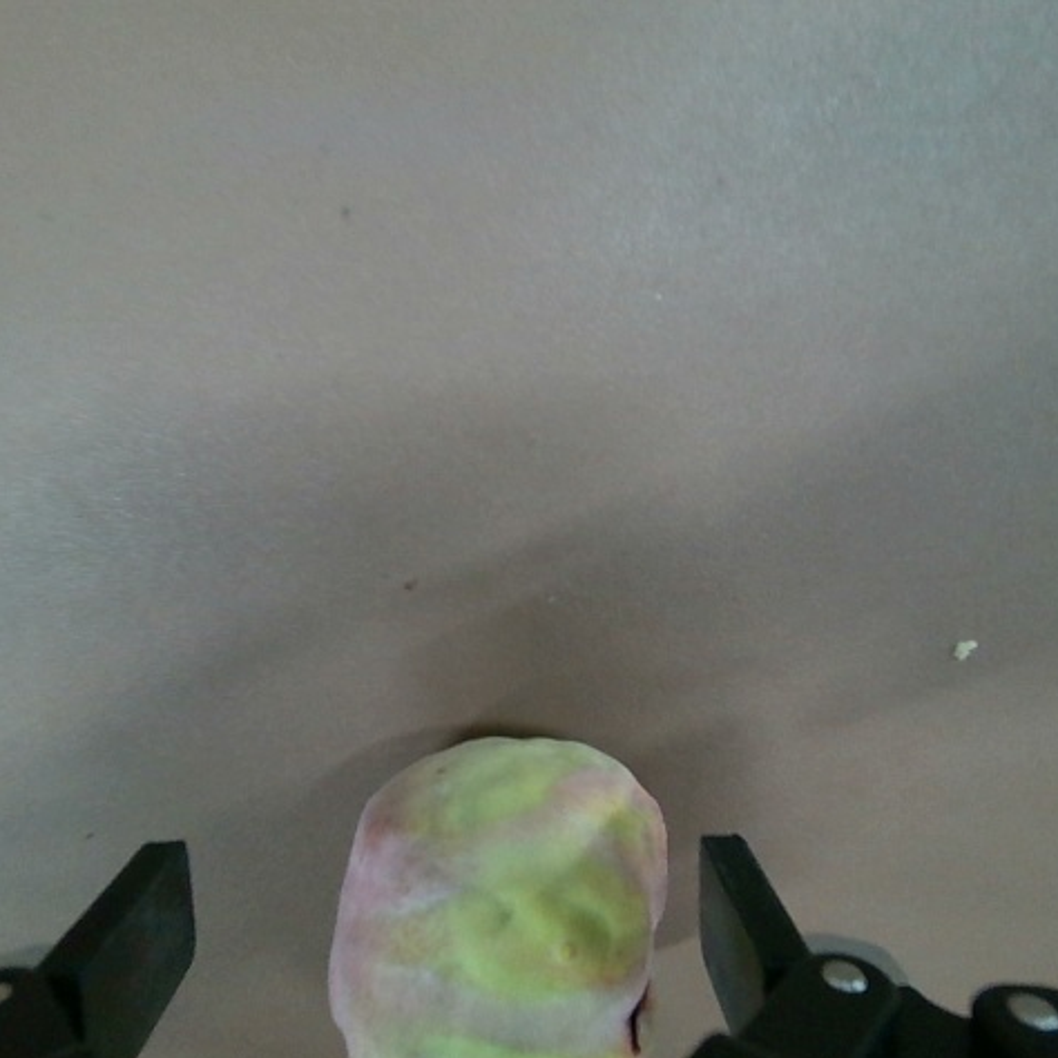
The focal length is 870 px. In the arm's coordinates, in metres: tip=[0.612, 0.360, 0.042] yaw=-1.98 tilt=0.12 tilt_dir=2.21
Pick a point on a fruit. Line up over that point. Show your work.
Fruit: at (498, 914)
Spot straight below the gripper: (446, 853)
Offset right in the picture ≈ 0.010 m
Offset up in the picture ≈ -0.003 m
Picture right, in the arm's axes = (cos(yaw), sin(yaw)) = (cos(-1.98), sin(-1.98)) = (-0.398, -0.917)
Picture up, in the arm's axes = (-sin(yaw), cos(yaw)) = (0.917, -0.398)
Move = offset right × picture right + offset up × picture up = 0.010 × (-0.398, -0.917) + (-0.003) × (0.917, -0.398) = (-0.007, -0.008) m
Target = tip + move = (0.612, 0.360) + (-0.007, -0.008) = (0.605, 0.352) m
Length of the move = √((-0.007)² + (-0.008)²) = 0.011 m
Lined up before moving (within 0.02 m)? 0.011 < 0.02, so yes
